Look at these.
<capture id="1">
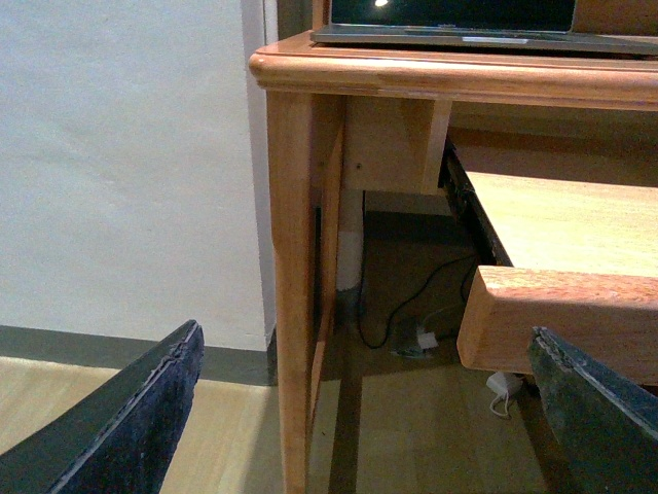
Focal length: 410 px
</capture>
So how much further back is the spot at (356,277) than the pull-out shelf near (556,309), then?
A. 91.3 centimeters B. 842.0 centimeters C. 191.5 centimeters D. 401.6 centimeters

A. 91.3 centimeters

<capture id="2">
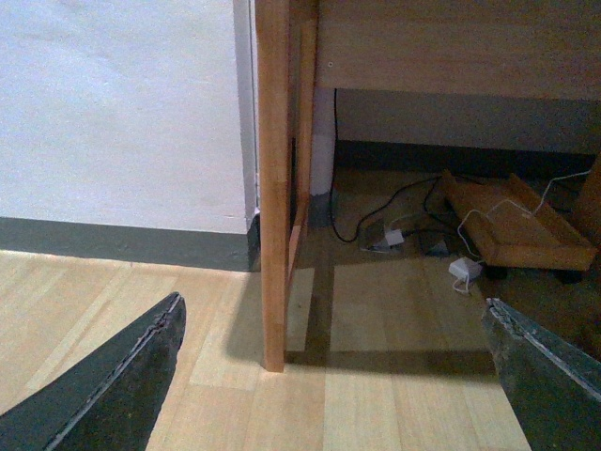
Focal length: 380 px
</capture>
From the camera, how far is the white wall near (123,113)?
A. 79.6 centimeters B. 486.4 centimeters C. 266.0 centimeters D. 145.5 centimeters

A. 79.6 centimeters

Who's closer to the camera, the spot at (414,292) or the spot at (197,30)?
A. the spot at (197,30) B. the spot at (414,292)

A. the spot at (197,30)

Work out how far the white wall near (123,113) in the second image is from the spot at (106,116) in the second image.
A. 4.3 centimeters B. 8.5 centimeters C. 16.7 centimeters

A. 4.3 centimeters

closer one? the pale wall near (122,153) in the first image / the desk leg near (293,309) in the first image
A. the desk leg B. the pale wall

A. the desk leg

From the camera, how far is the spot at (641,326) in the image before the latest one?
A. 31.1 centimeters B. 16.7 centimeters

B. 16.7 centimeters

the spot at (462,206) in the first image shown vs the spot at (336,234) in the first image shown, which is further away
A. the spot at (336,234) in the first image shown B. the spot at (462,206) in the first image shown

A. the spot at (336,234) in the first image shown

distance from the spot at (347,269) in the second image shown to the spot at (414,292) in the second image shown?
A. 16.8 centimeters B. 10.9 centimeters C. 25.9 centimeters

A. 16.8 centimeters

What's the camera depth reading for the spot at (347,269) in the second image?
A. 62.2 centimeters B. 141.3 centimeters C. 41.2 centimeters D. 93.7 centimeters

D. 93.7 centimeters

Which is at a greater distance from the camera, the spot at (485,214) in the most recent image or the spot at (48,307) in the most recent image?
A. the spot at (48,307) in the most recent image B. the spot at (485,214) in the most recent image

B. the spot at (485,214) in the most recent image

